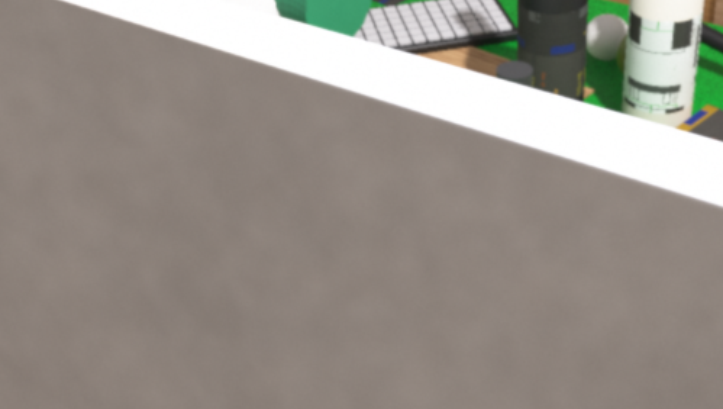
Find out if the bottle @ (x=665, y=10) is farther than 600 millimeters from the camera
Answer yes or no. Yes
Between the surface at (x=709, y=129) and the surface at (x=513, y=350), what's closest to the camera? The surface at (x=513, y=350)
Depth reading at the surface at (x=716, y=319)? Approx. 216 millimeters
Checking: how far is the surface at (x=662, y=328) from my camera right now? Approx. 226 millimeters
Please report how much more distance separates the camera from the surface at (x=131, y=387) than from the surface at (x=29, y=9). Approx. 88 millimeters
Estimate the distance from the camera to the surface at (x=394, y=7). Approx. 1479 millimeters
Kindly provide the distance between the bottle @ (x=665, y=10) and the surface at (x=716, y=319). Approx. 938 millimeters
